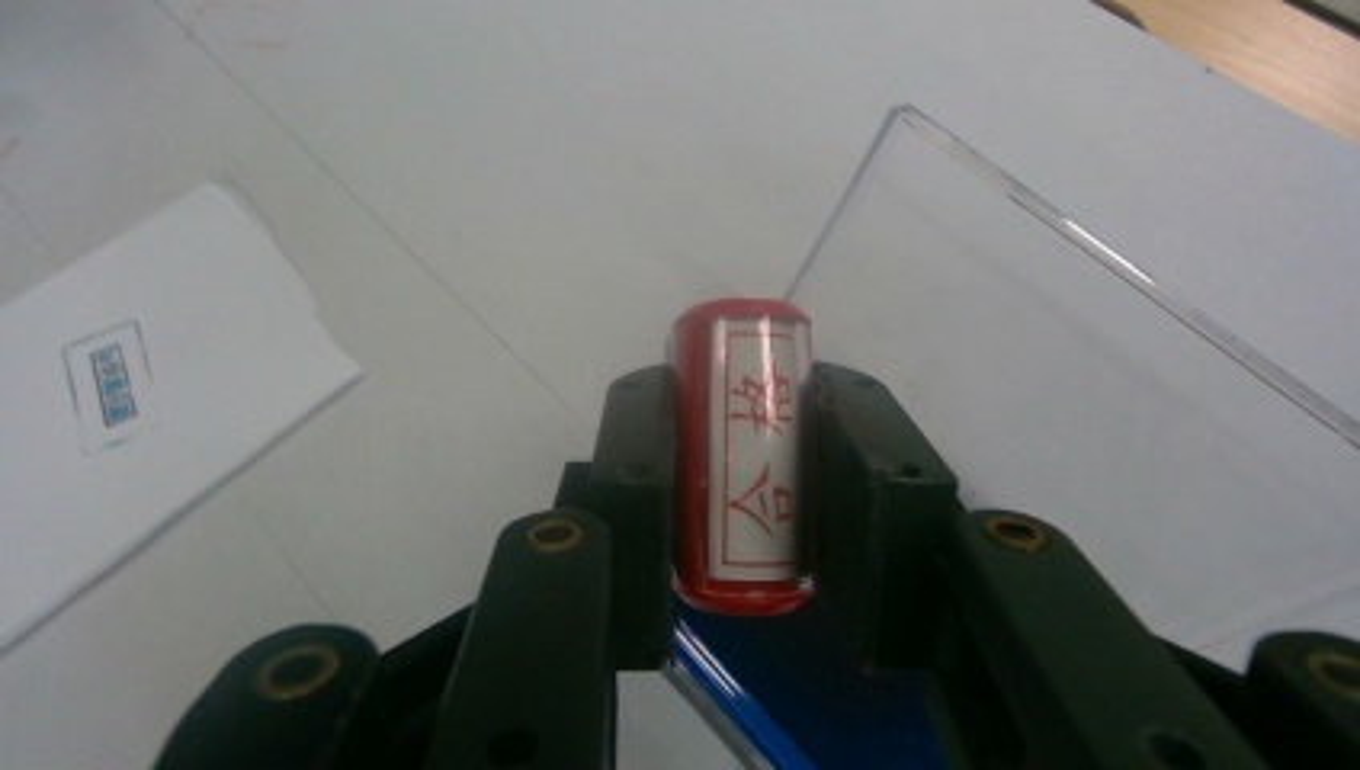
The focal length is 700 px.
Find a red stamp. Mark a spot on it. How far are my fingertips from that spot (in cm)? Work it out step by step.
Where the fingertips would meet: pixel (734, 424), depth ≈ 11.2 cm
Red stamp: pixel (742, 460), depth ≈ 9.5 cm
Ahead = object depth - fingertip depth = 9.5 - 11.2 = -1.7 cm
Right of the fingertips ≈ 0.0 cm
Down from the fingertips ≈ 0.4 cm
Total distance = √(ahead² + right² + down²) = √((-1.7)² + 0.0² + 0.4²) = 1.7 cm
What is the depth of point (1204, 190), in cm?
27.2
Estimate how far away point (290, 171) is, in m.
0.266
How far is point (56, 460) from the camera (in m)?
0.216
